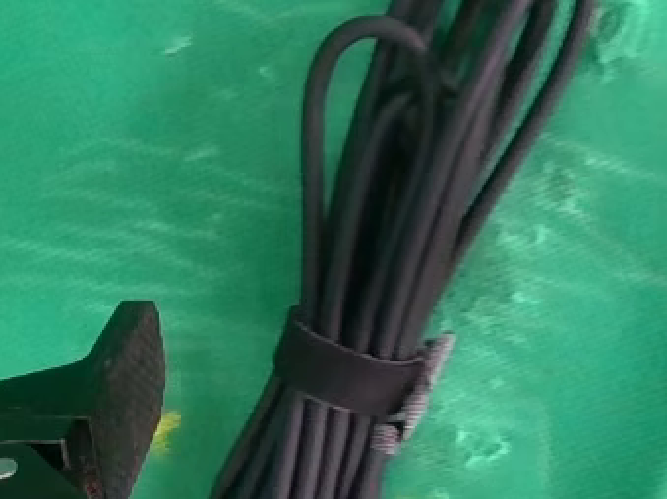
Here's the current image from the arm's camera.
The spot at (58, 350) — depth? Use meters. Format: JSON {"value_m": 0.196}
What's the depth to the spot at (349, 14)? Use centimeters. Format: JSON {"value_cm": 17.1}
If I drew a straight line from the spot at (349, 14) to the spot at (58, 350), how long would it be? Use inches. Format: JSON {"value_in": 3.9}
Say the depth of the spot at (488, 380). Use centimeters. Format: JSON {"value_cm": 18.9}
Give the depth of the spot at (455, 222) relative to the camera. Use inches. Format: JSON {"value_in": 6.1}
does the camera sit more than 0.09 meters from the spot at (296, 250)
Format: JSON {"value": true}
